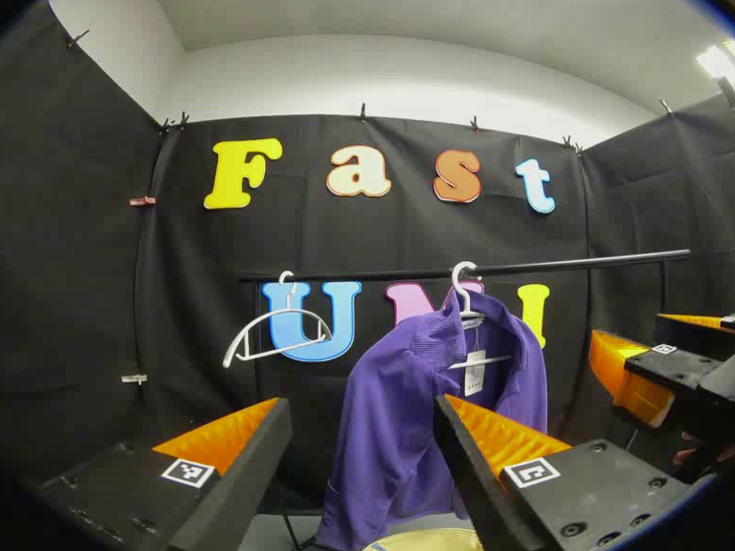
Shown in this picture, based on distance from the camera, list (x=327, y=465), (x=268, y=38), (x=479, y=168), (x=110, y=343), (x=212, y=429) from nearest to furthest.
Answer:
(x=212, y=429), (x=110, y=343), (x=327, y=465), (x=479, y=168), (x=268, y=38)

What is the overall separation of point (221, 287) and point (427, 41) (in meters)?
2.108

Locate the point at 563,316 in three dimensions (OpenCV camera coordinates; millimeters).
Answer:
(831, 205, 1093)

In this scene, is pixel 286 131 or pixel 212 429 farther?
pixel 286 131

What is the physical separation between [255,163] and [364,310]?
2.445 feet

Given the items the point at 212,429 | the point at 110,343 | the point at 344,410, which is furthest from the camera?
the point at 110,343

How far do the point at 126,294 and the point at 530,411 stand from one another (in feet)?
4.137

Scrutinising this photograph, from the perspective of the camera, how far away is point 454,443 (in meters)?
0.114

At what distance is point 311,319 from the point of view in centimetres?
100.1

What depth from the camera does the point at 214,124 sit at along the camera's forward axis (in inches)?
40.90

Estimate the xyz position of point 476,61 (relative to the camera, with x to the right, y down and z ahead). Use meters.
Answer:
(0.728, -1.588, 1.444)

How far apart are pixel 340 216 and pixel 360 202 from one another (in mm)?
96

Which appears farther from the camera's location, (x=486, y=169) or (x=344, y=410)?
(x=486, y=169)

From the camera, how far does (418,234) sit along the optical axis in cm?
108.5

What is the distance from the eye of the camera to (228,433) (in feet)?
0.361

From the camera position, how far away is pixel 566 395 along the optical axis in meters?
1.084

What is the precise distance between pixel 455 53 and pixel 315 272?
1.850 meters

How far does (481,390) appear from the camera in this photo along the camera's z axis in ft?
1.648

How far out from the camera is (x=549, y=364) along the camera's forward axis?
1077 mm

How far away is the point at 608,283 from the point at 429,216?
87.1cm

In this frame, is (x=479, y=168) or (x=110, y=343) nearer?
(x=110, y=343)

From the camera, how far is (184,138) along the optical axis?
101.3 cm

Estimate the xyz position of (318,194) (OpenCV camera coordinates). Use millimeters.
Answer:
(-176, -330, 1058)
